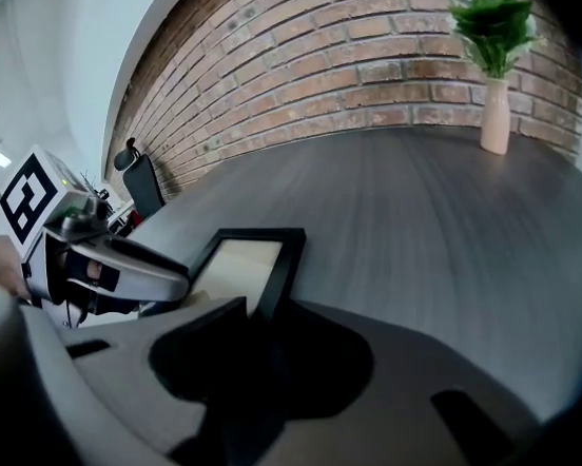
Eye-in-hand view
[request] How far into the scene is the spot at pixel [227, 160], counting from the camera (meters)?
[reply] 0.624 meters.
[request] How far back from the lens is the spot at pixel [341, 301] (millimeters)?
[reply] 112 millimeters.
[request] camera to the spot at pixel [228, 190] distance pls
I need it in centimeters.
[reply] 33.9 centimeters.
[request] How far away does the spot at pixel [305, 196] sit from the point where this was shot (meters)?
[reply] 0.224 meters.
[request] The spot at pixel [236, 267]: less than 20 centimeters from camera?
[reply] Yes.
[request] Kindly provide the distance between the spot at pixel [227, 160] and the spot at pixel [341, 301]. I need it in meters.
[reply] 0.704 meters.
